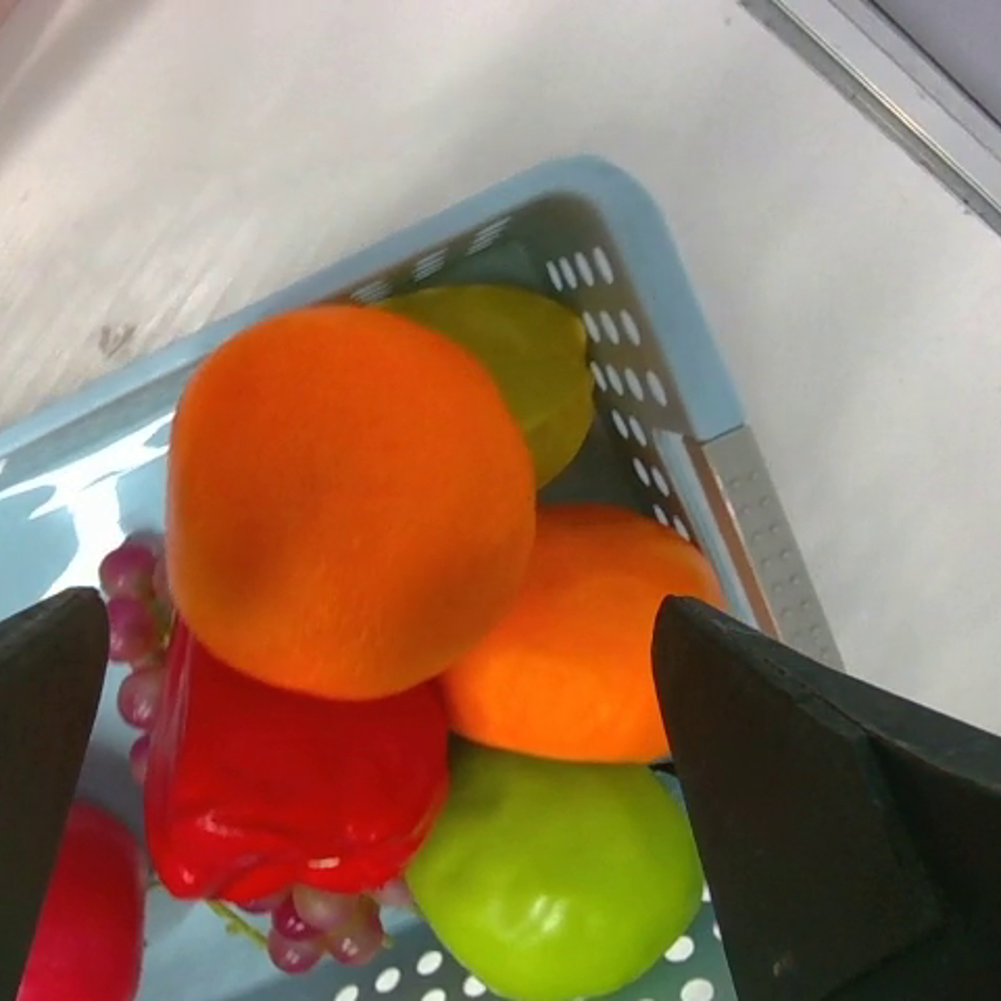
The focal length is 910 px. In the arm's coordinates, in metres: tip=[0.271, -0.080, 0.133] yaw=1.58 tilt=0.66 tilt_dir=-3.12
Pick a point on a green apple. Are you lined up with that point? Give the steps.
Green apple: at (551, 876)
Where the gripper would land if lowered straight down: (377, 607)
Offset right in the picture ~ 0.040 m
Offset up in the picture ~ -0.084 m
Picture right, in the arm's axes = (cos(yaw), sin(yaw)) = (cos(1.58), sin(1.58)) = (-0.009, 1.000)
Picture up, in the arm's axes = (-sin(yaw), cos(yaw)) = (-1.000, -0.009)
Move = offset right * picture right + offset up * picture up = 0.040 * (-0.009, 1.000) + (-0.084) * (-1.000, -0.009) = (0.084, 0.041) m
Target = tip + move = (0.271, -0.080) + (0.084, 0.041) = (0.355, -0.039) m
Length of the move = sqrt(0.084**2 + 0.041**2) = 0.093 m
Lined up (within 0.02 m)? 0.093 >= 0.02, so no
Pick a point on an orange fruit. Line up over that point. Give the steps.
Orange fruit: at (349, 497)
Where the gripper would land if lowered straight down: (377, 607)
Offset right in the picture ~ -0.005 m
Offset up in the picture ~ 0.019 m
Picture right, in the arm's axes = (cos(yaw), sin(yaw)) = (cos(1.58), sin(1.58)) = (-0.009, 1.000)
Picture up, in the arm's axes = (-sin(yaw), cos(yaw)) = (-1.000, -0.009)
Move = offset right * picture right + offset up * picture up = -0.005 * (-0.009, 1.000) + 0.019 * (-1.000, -0.009) = (-0.019, -0.005) m
Target = tip + move = (0.271, -0.080) + (-0.019, -0.005) = (0.252, -0.085) m
Length of the move = sqrt((-0.019)**2 + (-0.005)**2) = 0.01965 m
Lined up before the move (within 0.02 m)? 0.01965 < 0.02, so yes
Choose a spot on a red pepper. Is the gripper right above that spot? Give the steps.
Red pepper: at (286, 789)
Where the gripper would land if lowered straight down: (377, 607)
Offset right in the picture ~ -0.019 m
Offset up in the picture ~ -0.050 m
Picture right, in the arm's axes = (cos(yaw), sin(yaw)) = (cos(1.58), sin(1.58)) = (-0.009, 1.000)
Picture up, in the arm's axes = (-sin(yaw), cos(yaw)) = (-1.000, -0.009)
Move = offset right * picture right + offset up * picture up = -0.019 * (-0.009, 1.000) + (-0.050) * (-1.000, -0.009) = (0.050, -0.019) m
Target = tip + move = (0.271, -0.080) + (0.050, -0.019) = (0.321, -0.099) m
Length of the move = sqrt(0.050**2 + (-0.019)**2) = 0.053 m
Lined up (within 0.02 m)? 0.053 >= 0.02, so no
